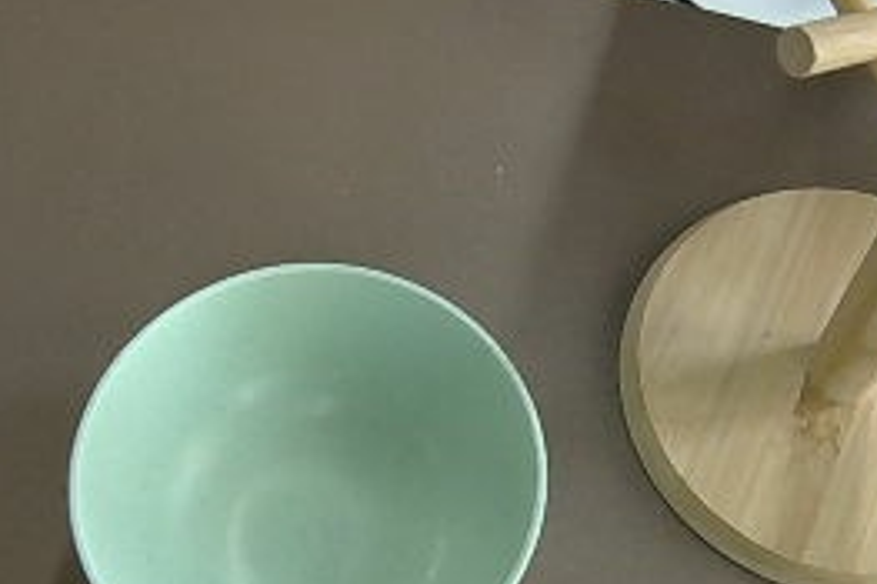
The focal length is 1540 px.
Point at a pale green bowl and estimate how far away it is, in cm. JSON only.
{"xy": [315, 452], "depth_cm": 48.6}
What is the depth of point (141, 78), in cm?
56.4
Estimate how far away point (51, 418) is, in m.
0.499
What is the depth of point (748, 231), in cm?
54.6
